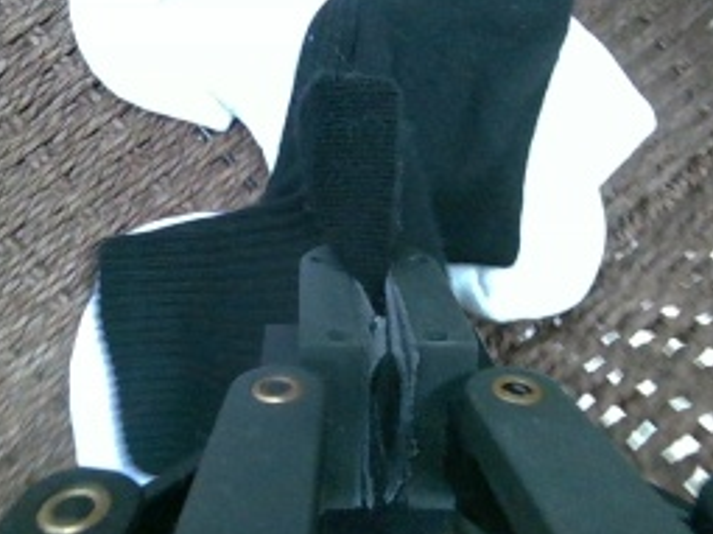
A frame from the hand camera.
Prompt: Less than 37 cm from the camera: is that where the spot at pixel (26, 23) is? Write 1 for yes and 0 for no.
Response: 1

Prompt: Distance, the spot at pixel (132, 157) to the spot at pixel (12, 445) (centimetres)?
Response: ~10.3 cm

Prompt: Compute the depth of the spot at pixel (384, 34) in camera coordinates. Answer in centimetres.
Response: ~17.3 cm

Prompt: Let me know the depth of the spot at pixel (40, 146). Answer in centimetres.
Response: ~18.6 cm

Prompt: Let me know the depth of the spot at pixel (12, 445). Answer in centimetres.
Response: ~19.2 cm

Prompt: What's the z-distance of the spot at pixel (518, 82) from the camera (centimetres)?
Response: ~19.2 cm

